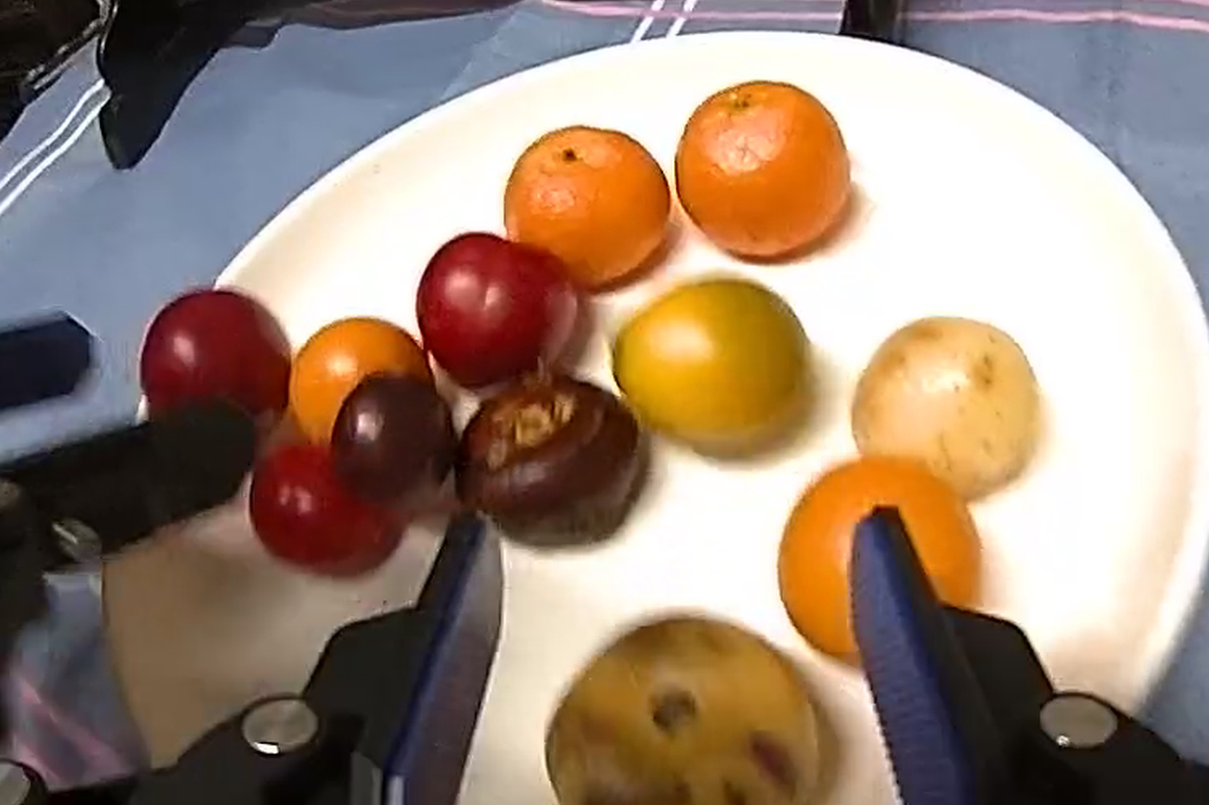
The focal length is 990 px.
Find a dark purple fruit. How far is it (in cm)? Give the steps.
Position in the image: (391, 438)
Edge pixels: (391, 374), (391, 503)
Size in the image = 503 − 374 = 129 px
Actual size ≈ 2.7 cm
Distance = focal length × actual size ÷ size in the image = 990 × 2.7 ÷ 129 = 20.7 cm
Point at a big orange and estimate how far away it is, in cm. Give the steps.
Position in the image: (759, 161)
Edge pixels: (747, 82), (776, 256)
Size in the image = √((776 − 747)² + (256 − 82)²) = 176 px
Actual size ≈ 4.5 cm
Distance = focal length × actual size ÷ size in the image = 990 × 4.5 ÷ 176 = 25.3 cm
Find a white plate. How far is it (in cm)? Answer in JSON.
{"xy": [992, 213], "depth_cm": 23.5}
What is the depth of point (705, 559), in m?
0.206
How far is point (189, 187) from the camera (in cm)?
35.9
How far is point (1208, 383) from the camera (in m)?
0.169
